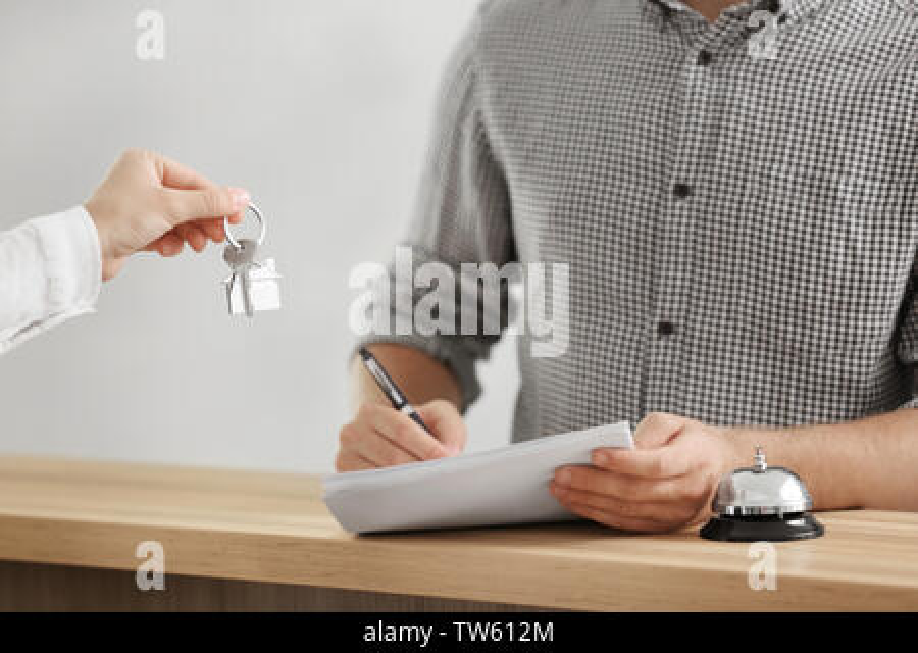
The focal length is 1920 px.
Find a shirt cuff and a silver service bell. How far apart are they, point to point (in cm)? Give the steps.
Shirt cuff: pixel (70, 260), depth ≈ 137.7 cm
Silver service bell: pixel (761, 507), depth ≈ 135.4 cm
Gap across the image ≈ 52.3 cm
Depth gap = 137.7 − 135.4 = 2.3 cm
Total distance = √(gap across the image² + depth gap²) = √(52.3² + 2.3²) = 52.4 cm
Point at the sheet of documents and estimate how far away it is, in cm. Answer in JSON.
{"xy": [466, 484], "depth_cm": 135.0}
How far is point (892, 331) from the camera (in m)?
1.787
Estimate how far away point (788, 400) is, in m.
1.817
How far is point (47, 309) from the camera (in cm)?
137.5
